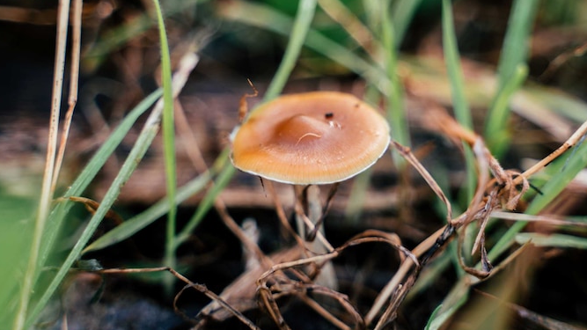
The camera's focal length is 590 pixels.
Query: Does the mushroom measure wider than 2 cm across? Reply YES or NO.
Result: YES
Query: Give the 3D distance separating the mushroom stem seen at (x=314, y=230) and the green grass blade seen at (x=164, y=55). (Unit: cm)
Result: 5.0 cm
